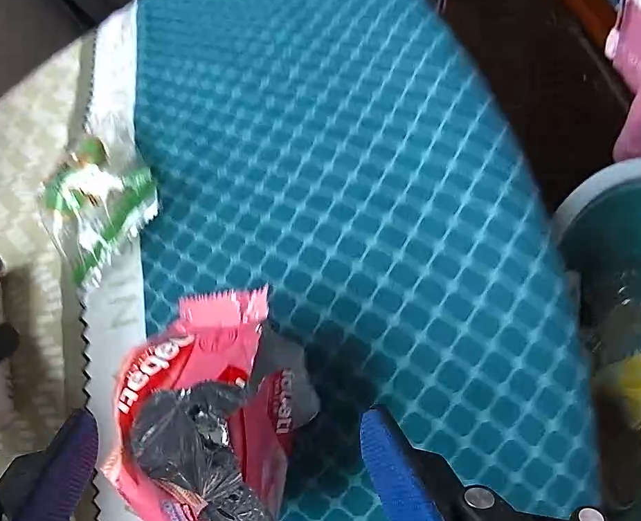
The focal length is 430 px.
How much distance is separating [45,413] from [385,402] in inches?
7.31

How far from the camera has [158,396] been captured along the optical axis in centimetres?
11.2

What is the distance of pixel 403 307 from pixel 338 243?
0.125ft

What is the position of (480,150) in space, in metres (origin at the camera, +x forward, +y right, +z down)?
(0.170, 0.070, -0.047)

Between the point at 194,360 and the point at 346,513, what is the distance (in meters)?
0.084

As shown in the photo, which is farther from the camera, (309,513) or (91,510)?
(91,510)

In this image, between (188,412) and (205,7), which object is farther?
(205,7)

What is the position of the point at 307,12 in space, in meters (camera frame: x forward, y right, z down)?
(0.229, -0.001, -0.151)

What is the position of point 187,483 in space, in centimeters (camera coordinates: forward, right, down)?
(10.1, -3.4, 6.1)

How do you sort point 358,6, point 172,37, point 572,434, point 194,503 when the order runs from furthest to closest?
point 172,37 > point 358,6 > point 572,434 > point 194,503

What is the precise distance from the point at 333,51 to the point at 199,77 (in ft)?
0.273

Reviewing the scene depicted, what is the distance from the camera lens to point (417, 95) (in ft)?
0.618

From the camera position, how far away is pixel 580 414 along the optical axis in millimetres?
129

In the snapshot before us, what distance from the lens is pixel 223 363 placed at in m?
0.121

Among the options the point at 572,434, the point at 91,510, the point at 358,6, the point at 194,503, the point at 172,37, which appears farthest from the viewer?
the point at 172,37

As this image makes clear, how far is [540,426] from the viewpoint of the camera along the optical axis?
0.133 meters

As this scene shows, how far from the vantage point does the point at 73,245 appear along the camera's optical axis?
7.93 inches

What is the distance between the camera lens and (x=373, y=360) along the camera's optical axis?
15.9 centimetres

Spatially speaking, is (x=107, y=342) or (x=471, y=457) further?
(x=107, y=342)

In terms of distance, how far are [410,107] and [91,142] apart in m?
0.169

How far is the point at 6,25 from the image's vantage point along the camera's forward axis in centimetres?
61.1

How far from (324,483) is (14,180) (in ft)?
1.014

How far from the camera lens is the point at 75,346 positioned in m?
0.199
